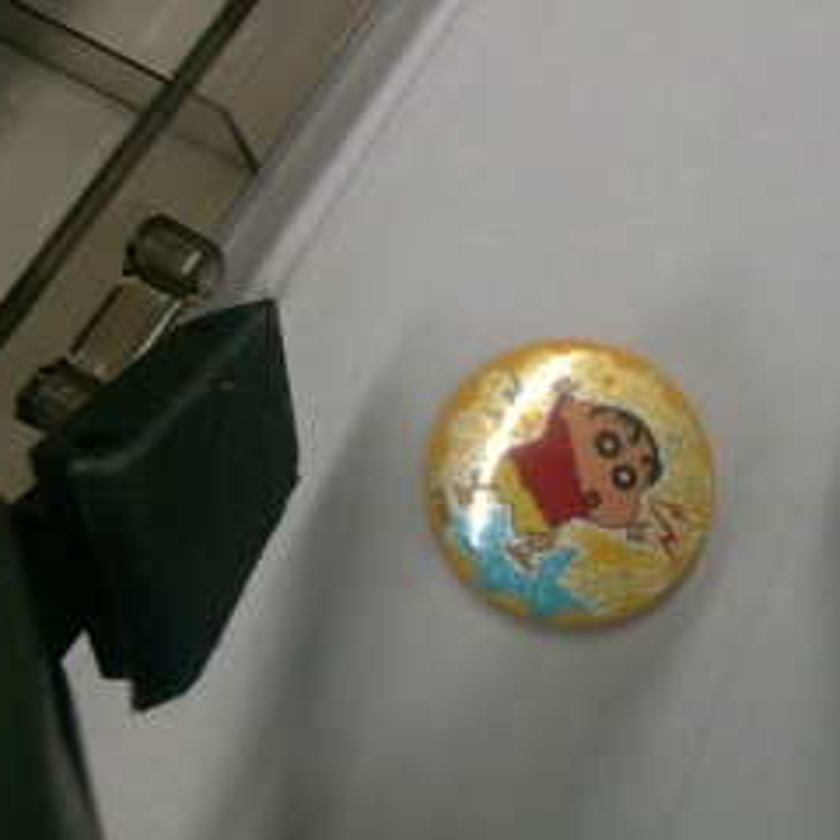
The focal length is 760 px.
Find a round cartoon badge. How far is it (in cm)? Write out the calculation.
Location: (572, 463)
Endpoints: (428, 483), (712, 483)
Span in the image = 712 - 428 = 284 px
Actual span ~ 4.2 cm
Distance = focal length * actual span / span in the image = 760 * 4.2 / 284 = 11.2 cm
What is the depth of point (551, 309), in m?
0.124
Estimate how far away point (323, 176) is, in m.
0.128
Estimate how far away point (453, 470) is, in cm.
11.4
